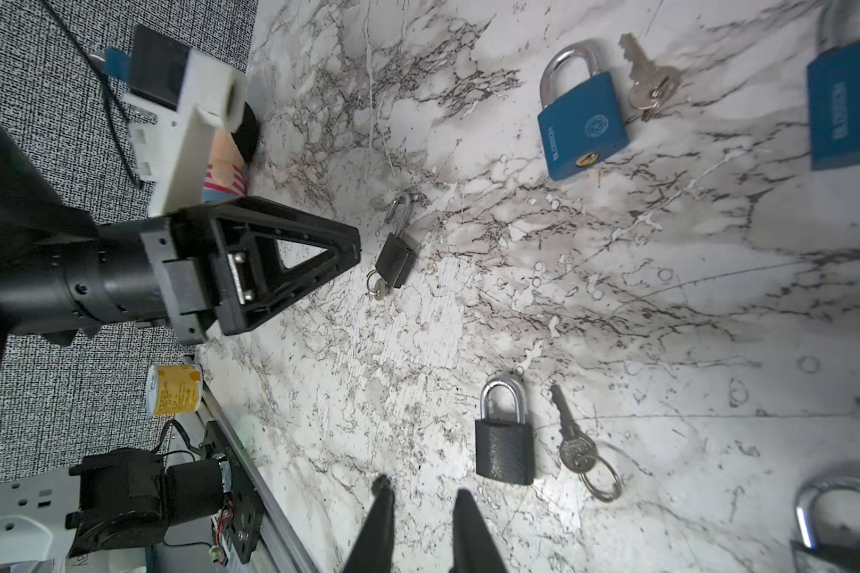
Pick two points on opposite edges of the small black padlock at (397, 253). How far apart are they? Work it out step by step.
Actual size ≈ 6.8 cm
Endpoints: (389, 288), (410, 197)
Apparent size = √((410 − 389)² + (288 − 197)²) = 93 px
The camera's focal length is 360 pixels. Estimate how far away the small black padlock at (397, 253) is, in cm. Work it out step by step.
Depth = focal length × actual size / apparent size = 360 × 6.8 / 93 = 26.3 cm
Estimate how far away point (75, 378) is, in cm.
58.2
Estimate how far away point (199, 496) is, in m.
0.415
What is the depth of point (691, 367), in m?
0.146
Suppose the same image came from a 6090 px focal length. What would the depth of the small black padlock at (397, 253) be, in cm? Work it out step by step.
Depth = focal length × actual size / apparent size = 6090 × 6.8 / 93 = 445.3 cm
